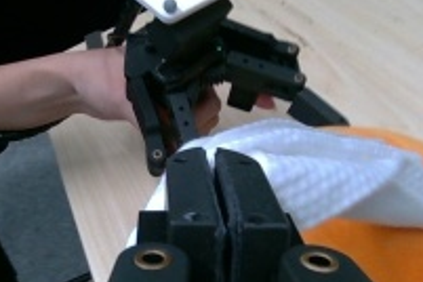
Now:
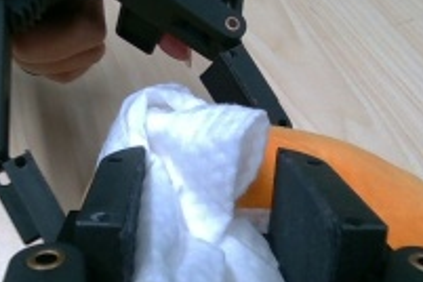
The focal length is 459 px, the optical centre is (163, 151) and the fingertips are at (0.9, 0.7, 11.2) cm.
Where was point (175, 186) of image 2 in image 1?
[276, 183]
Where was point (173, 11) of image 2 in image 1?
[264, 80]
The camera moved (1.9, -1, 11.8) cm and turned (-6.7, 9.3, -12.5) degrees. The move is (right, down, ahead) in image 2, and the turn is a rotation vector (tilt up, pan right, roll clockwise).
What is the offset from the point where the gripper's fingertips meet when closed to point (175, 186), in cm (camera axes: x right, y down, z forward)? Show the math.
In image 1: (276, 183)
Lens distortion: small
Corrected for the turn = (276, 183) rotated by (6.7, -9.3, 12.5) degrees = (196, 144)
Shift in y = 144 − 186 = -42 px
Pixels from centre = 144 − 151 = -7 px
Depth = (focal length × move down − pixels from centre × move ahead) ÷ shift = (459 × (-1) − (-7) × 11.8) ÷ (-42) = (-459 − (-82.6)) ÷ (-42) = -376.4 ÷ (-42) = 9.0 cm
Right of the camera = (x − centre x) × depth ÷ focal length = (175 − 163) × 9.0 ÷ 459 = 0.2 cm
Down from the camera = (y − centre y) × depth ÷ focal length = (186 − 151) × 9.0 ÷ 459 = 0.7 cm
Offset = (right, down, depth) − fingertips = (0.2, 0.7, 9.0) − (0.9, 0.7, 11.2) = (-0.7, 0.0, -2.2) cm
Between the fingers? yes
